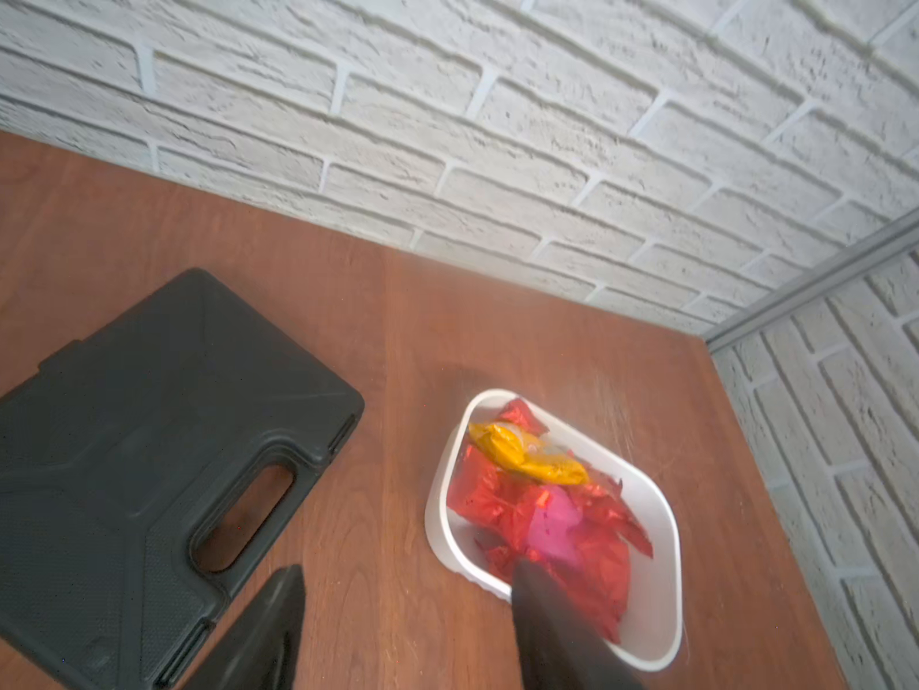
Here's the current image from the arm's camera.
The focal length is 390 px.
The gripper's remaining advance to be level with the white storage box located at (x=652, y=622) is 0.151 m.
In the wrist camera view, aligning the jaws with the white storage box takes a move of 0.221 m right and 0.273 m down.
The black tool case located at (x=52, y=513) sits 0.248 m from the gripper's fingertips.
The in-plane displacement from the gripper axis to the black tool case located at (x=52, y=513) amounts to 0.209 m left and 0.089 m down.
